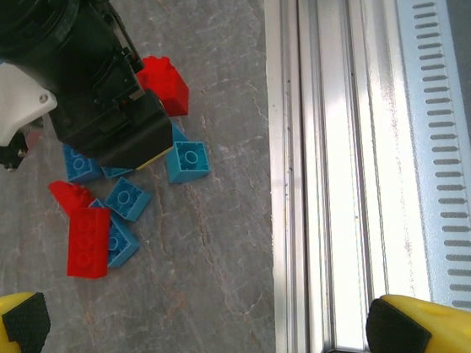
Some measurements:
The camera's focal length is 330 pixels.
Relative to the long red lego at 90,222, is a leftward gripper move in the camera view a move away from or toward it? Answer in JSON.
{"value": "toward"}
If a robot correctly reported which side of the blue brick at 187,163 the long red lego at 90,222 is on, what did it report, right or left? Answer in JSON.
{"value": "left"}
